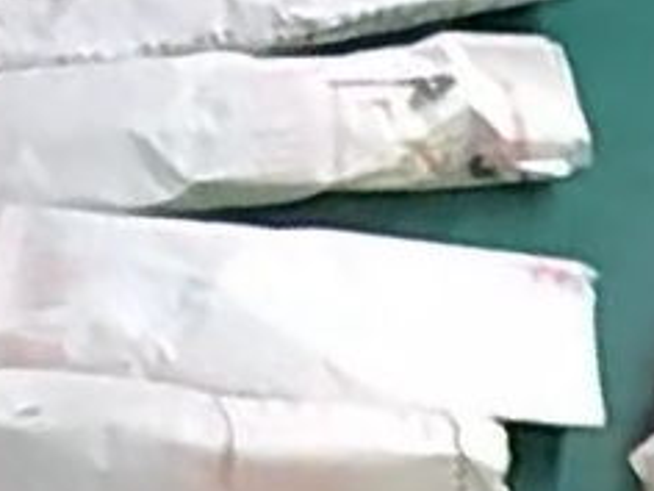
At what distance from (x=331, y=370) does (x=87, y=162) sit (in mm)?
132

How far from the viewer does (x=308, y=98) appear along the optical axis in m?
0.738

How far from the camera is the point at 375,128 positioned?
0.729 m

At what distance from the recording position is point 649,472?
0.613 m

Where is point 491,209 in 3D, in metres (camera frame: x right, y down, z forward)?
(0.059, -0.013, 0.728)

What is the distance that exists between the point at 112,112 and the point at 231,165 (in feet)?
0.162

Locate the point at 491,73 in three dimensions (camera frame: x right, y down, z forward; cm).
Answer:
(6.0, -6.3, 74.2)

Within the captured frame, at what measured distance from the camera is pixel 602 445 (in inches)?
25.13

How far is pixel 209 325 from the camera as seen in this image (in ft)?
2.125

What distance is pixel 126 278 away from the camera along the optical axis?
0.650m

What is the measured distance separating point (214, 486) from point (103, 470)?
0.107ft

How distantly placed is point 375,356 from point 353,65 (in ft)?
0.482

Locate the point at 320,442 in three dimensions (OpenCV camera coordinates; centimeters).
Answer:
(-0.2, 5.7, 58.1)

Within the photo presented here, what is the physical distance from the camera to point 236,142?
0.722m

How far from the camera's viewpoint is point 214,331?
64.7cm

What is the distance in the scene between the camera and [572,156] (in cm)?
73.7

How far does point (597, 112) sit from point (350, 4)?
0.106 meters
